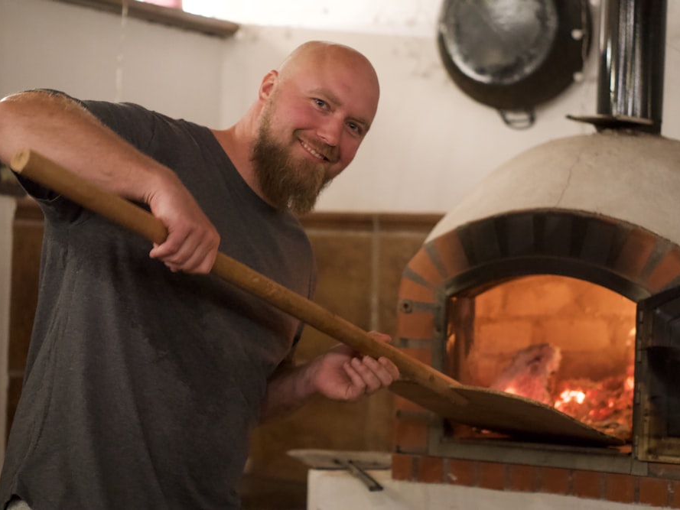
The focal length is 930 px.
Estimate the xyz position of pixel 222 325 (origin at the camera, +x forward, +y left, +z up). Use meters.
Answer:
(1.57, 0.20, -0.12)

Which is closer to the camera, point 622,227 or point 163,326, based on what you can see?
point 163,326

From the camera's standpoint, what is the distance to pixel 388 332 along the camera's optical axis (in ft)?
11.5

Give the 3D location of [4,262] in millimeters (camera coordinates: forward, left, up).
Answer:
(3231, 1169, -27)

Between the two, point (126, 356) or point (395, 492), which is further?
point (395, 492)

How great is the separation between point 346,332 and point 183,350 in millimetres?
304

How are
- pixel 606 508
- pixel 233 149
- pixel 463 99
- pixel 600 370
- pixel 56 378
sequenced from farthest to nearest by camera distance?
pixel 463 99
pixel 600 370
pixel 606 508
pixel 233 149
pixel 56 378

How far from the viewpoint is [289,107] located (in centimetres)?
172

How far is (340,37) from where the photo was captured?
3.66 meters

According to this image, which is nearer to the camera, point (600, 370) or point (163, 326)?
point (163, 326)

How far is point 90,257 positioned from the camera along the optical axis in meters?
1.46

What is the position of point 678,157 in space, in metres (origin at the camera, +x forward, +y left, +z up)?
(2.62, -0.96, 0.27)

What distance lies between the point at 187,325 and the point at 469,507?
1.37 metres

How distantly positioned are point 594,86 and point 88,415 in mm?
2403

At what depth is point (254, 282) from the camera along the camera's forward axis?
1.43 m

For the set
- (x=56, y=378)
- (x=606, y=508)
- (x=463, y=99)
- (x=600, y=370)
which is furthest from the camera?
(x=463, y=99)

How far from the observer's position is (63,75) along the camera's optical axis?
3279 mm

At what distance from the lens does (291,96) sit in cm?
173

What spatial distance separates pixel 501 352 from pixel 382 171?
39.7 inches

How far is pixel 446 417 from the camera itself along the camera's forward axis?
255cm

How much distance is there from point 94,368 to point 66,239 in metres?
0.21

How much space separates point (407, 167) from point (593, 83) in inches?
29.6

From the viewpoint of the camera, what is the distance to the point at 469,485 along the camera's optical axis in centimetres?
261
